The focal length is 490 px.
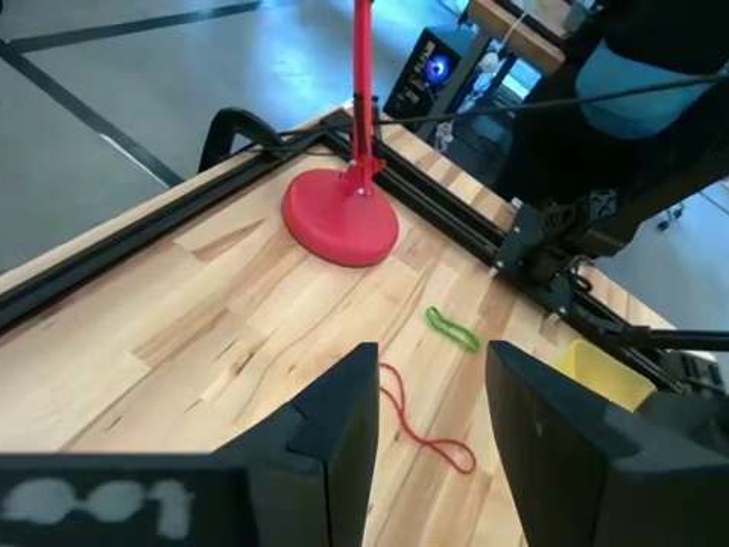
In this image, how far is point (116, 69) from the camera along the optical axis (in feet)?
6.61

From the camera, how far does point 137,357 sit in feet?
1.36

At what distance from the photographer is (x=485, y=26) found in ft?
5.71

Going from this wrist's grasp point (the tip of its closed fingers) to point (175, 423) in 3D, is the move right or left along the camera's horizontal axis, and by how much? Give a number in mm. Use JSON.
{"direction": "left", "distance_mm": 164}

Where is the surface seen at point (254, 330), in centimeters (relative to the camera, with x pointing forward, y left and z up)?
(47.7, 10.4, -5.5)

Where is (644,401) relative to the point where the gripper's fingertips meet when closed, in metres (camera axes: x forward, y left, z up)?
(0.267, -0.206, -0.082)

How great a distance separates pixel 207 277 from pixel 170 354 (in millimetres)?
94

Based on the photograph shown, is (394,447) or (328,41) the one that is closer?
(394,447)

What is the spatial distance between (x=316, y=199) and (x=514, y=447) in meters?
0.53

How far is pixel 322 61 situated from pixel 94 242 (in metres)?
2.65

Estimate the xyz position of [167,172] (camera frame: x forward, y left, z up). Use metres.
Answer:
(1.759, 0.684, 0.352)

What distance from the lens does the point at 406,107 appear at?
2.61 m

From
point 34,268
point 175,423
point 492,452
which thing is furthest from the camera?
point 492,452

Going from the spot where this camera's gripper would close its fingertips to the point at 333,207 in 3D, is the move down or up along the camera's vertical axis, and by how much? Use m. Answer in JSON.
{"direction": "up", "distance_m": 0.100}

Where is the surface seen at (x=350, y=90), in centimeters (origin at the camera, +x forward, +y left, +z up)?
(272.6, 7.6, 100.8)

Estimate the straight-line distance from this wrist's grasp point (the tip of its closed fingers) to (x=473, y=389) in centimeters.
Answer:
45.5

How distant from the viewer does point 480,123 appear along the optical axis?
2668mm

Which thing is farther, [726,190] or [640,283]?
[726,190]

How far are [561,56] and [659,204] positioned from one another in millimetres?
1368

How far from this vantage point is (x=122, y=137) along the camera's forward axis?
70.21 inches

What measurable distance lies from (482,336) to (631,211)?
0.745 ft

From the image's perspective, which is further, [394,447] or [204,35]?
[204,35]

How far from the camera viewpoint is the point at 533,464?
0.261ft

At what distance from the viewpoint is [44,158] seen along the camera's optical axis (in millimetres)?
1585

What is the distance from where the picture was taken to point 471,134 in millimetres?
2536

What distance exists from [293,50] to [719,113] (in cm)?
264.0

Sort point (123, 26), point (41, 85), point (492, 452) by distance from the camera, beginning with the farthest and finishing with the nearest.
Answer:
1. point (123, 26)
2. point (41, 85)
3. point (492, 452)
